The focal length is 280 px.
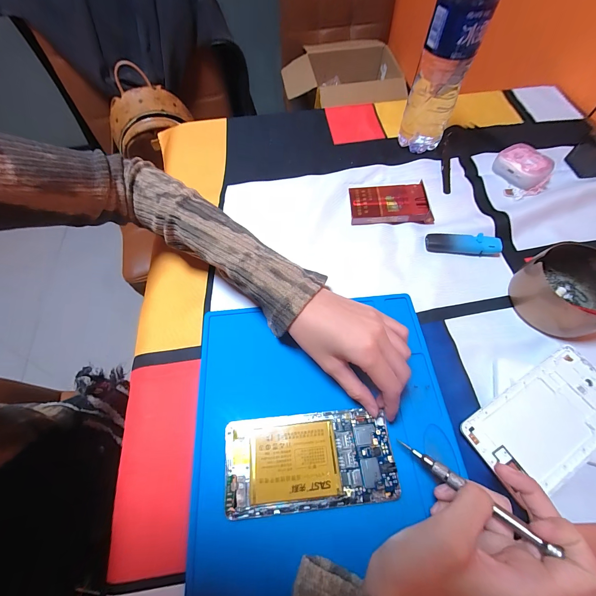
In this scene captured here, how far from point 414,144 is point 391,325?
0.336 meters

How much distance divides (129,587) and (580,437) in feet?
1.237

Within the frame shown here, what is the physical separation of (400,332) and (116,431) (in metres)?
0.371

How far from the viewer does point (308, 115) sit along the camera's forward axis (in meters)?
0.506

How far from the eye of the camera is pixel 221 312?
12.28 inches

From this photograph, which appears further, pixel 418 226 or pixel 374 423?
pixel 418 226

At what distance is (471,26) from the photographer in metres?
0.300

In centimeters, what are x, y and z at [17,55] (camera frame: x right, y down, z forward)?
(-127.1, -109.8, 127.3)

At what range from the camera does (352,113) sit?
1.621 ft

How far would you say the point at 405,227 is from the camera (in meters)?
0.365

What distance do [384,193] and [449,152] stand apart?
147 millimetres

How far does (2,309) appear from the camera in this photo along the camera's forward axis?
110.1 centimetres

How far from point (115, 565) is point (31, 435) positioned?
0.180 metres

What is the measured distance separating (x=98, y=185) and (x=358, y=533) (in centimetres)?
36.9

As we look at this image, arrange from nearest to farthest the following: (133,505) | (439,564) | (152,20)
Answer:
(439,564)
(133,505)
(152,20)

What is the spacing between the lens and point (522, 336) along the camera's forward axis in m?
0.291

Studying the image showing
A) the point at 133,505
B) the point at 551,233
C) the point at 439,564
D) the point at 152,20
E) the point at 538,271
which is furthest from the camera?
the point at 152,20

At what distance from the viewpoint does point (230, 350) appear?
0.296 metres

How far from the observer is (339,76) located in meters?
1.044

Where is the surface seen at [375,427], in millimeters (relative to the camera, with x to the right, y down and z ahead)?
(68, 114, 246)

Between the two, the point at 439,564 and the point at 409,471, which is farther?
the point at 409,471

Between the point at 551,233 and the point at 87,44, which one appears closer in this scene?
the point at 551,233

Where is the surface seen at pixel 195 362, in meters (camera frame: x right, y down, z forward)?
(-0.106, 0.067, 0.290)
